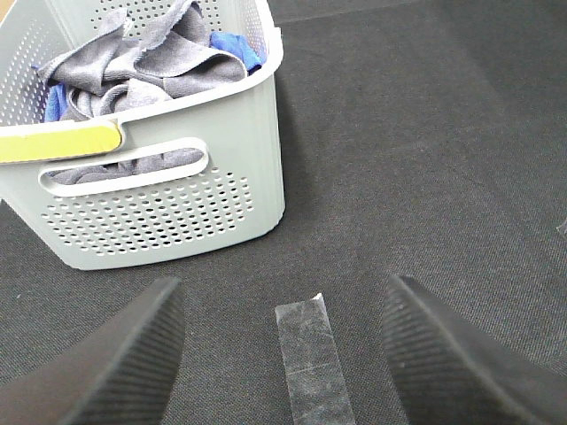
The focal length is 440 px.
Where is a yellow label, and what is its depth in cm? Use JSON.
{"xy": [58, 142], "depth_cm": 28.8}
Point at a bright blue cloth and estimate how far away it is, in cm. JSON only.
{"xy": [235, 45], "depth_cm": 52.4}
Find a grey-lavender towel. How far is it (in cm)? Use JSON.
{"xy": [145, 66], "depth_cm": 46.0}
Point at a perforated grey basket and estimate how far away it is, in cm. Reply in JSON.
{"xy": [222, 168], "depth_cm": 34.9}
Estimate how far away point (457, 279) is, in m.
0.39
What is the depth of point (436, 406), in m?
0.09
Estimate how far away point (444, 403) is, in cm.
8.4
